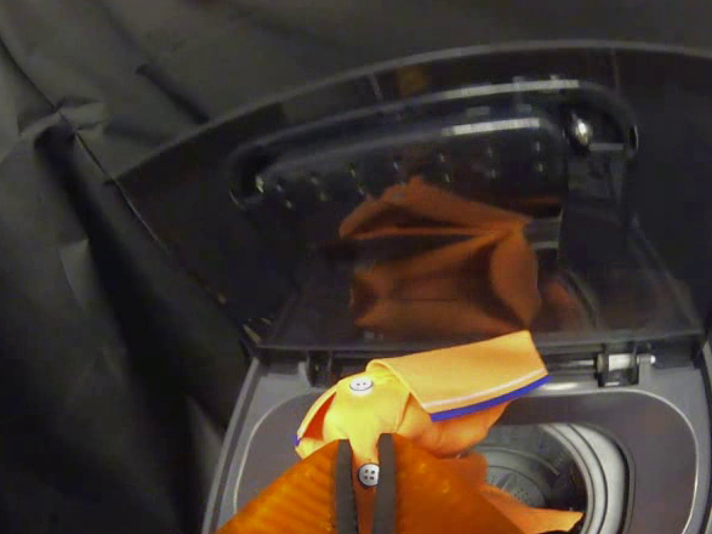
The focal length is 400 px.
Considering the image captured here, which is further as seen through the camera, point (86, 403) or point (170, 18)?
point (86, 403)

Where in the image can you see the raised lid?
(670, 197)

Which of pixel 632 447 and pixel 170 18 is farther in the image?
pixel 170 18

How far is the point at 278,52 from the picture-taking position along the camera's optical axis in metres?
0.443

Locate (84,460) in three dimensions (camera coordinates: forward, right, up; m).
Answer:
(0.497, -0.485, -0.382)

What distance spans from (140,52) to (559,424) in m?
0.761

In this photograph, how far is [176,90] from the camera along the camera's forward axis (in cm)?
51.9

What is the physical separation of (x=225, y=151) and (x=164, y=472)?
768 mm

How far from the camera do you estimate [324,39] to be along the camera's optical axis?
0.415m

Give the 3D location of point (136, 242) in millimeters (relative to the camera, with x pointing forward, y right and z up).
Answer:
(616, -381, 53)

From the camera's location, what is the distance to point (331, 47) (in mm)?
424

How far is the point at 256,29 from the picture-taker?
1.375ft

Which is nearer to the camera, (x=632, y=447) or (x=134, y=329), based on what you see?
(x=632, y=447)

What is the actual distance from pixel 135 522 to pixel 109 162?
756 mm

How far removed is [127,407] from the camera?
0.603 metres

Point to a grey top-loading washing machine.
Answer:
[676, 488]

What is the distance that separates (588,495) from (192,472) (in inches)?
30.21

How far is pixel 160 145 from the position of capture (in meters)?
0.573

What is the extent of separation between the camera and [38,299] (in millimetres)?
487

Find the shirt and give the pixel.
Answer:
[415, 403]
